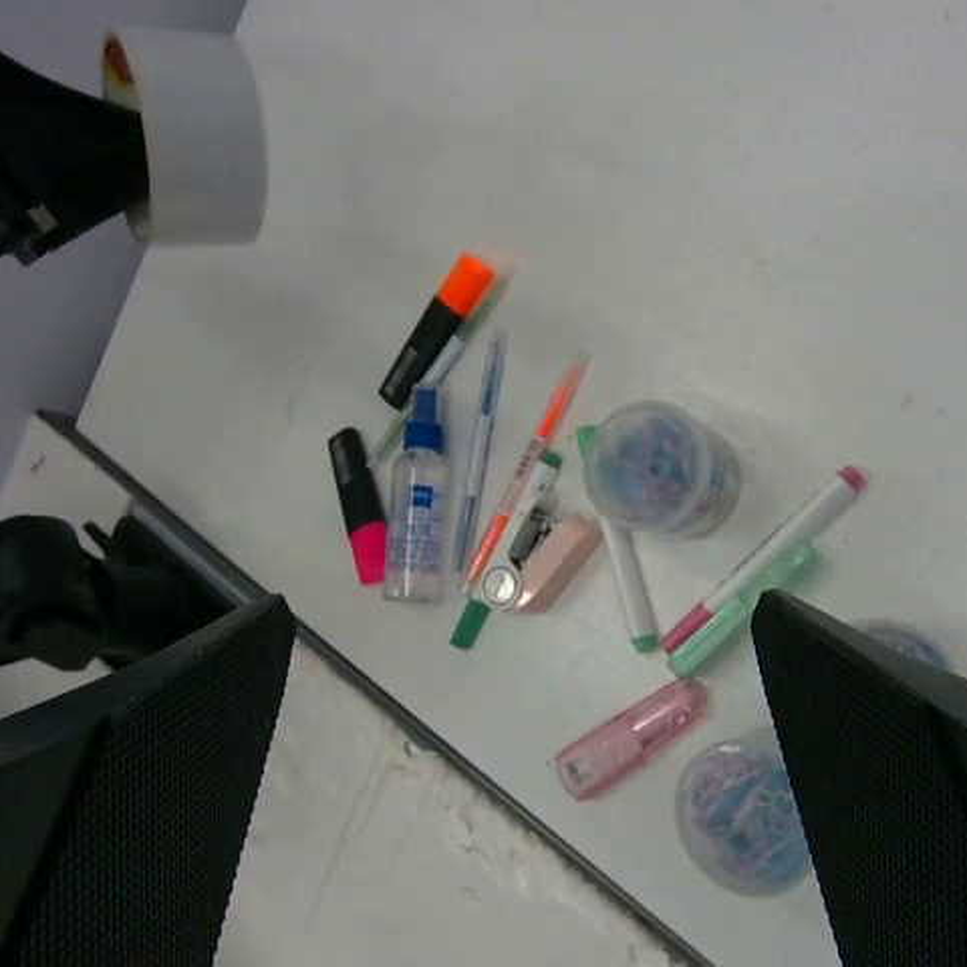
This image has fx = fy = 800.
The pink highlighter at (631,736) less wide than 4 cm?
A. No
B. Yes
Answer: B
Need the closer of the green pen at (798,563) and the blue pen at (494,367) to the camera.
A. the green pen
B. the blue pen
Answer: A
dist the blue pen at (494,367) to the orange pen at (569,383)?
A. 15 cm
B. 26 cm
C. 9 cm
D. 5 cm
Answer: D
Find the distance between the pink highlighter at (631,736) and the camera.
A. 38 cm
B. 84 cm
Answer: A
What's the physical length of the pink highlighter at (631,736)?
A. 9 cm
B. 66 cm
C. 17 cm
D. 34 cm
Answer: A
